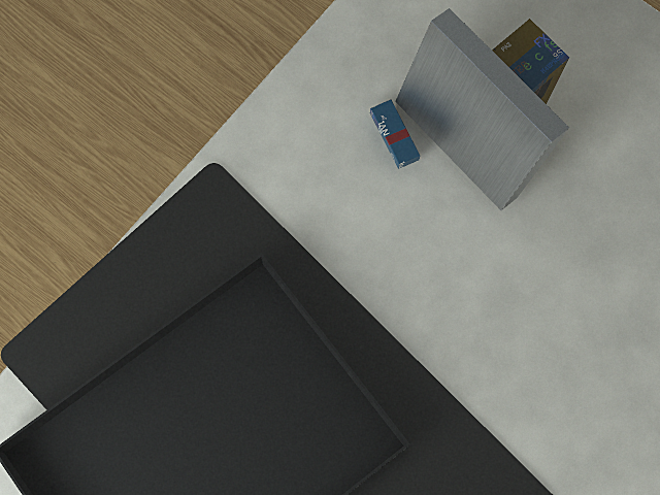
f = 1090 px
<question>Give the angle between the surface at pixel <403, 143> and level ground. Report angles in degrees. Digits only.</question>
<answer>0</answer>
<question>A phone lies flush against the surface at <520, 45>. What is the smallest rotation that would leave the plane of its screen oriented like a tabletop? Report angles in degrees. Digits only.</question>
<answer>0</answer>
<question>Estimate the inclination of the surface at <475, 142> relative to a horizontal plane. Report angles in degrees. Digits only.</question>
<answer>76</answer>
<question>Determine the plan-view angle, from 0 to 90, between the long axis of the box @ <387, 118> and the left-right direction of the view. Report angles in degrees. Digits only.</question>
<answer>65</answer>
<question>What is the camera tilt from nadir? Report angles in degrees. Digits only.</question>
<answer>16</answer>
